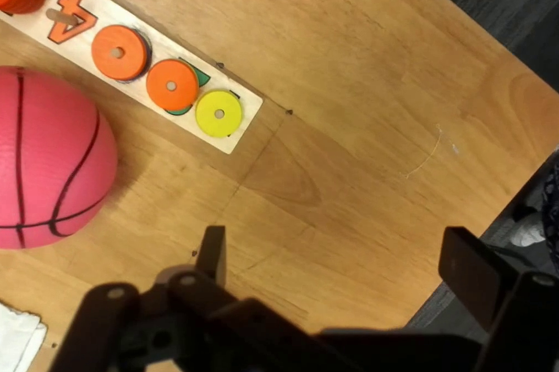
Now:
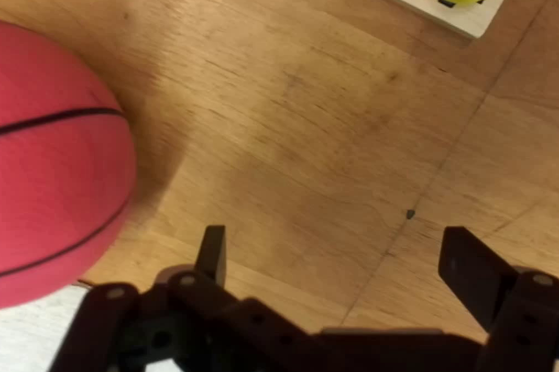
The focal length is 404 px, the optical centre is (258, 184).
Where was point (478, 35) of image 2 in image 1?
[228, 153]
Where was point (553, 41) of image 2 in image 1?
[277, 160]
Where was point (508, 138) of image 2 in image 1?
[253, 212]
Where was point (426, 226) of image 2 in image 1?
hidden
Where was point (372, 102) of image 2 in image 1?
[169, 181]
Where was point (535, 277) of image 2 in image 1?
on the gripper
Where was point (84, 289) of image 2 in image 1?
out of view
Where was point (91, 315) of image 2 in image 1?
on the gripper
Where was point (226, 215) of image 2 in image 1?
[68, 243]
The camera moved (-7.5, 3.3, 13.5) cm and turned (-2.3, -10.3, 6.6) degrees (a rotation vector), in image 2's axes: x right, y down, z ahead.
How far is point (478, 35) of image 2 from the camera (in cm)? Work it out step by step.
In image 1: (228, 153)
Lens distortion: small
Without the rotation = (228, 153) rotated by (2.3, 10.3, -6.6) degrees = (296, 136)
Parallax in x = 296 - 478 = -182 px
Pixels from centre = 296 - 258 = 38 px
Depth = (focal length × move right - pixels from centre × move ahead) / parallax = (404 × (-7.5) - 38 × 13.5) / (-182) = (-3030 - 513) / (-182) = -3543 / (-182) = 19.5 cm
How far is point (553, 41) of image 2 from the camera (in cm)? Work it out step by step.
In image 1: (277, 160)
Lens distortion: small
Without the rotation = (277, 160) rotated by (2.3, 10.3, -6.6) degrees = (347, 137)
Parallax in x = 347 - 553 = -206 px
Pixels from centre = 347 - 258 = 89 px
Depth = (focal length × move right - pixels from centre × move ahead) / parallax = (404 × (-7.5) - 89 × 13.5) / (-206) = (-3030 - 1201.5) / (-206) = -4231.5 / (-206) = 20.5 cm
